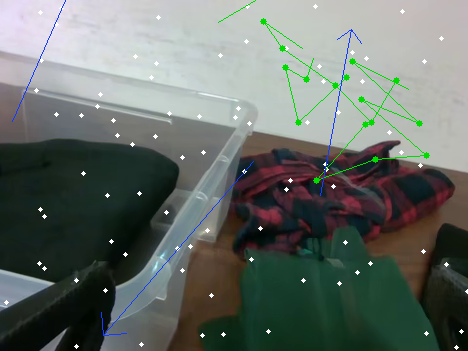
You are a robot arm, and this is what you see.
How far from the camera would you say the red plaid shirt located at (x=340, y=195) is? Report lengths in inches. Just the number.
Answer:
14.9
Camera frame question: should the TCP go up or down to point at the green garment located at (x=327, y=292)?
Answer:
down
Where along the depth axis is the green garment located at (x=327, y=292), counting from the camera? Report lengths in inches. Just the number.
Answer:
9.3
